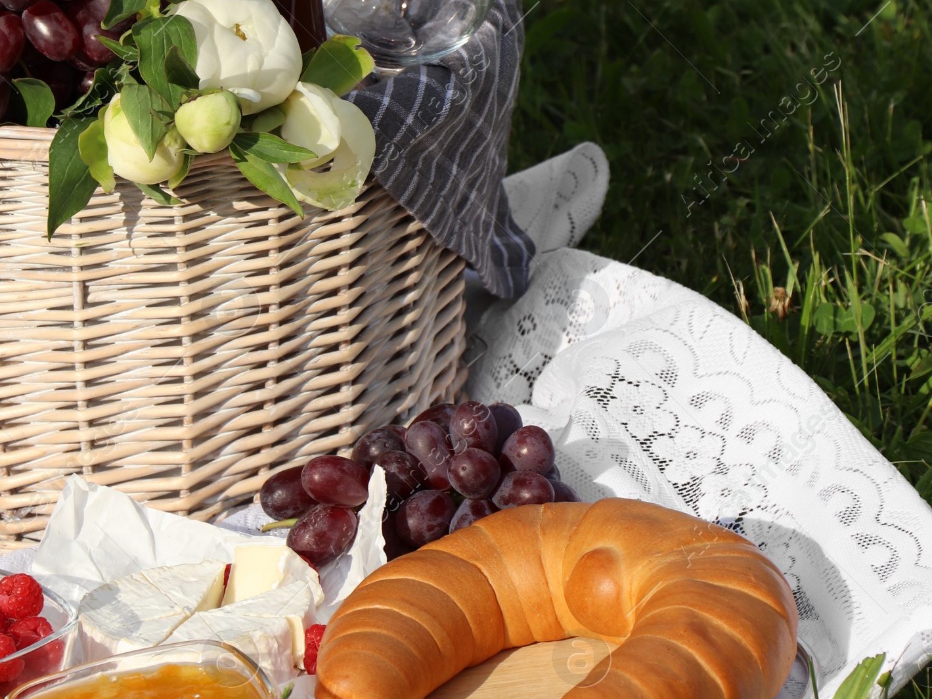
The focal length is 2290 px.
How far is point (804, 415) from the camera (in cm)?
123.0
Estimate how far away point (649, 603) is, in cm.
105.9
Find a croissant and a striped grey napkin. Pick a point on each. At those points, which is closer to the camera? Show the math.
Croissant: at (562, 590), depth ≈ 108.7 cm
Striped grey napkin: at (458, 144), depth ≈ 123.1 cm
Compare the depths: 108.7 < 123.1
Closer to the camera: croissant
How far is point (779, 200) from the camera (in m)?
1.518
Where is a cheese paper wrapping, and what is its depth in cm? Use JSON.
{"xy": [168, 542], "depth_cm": 115.3}
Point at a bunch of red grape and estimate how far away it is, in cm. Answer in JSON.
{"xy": [419, 479], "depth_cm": 117.5}
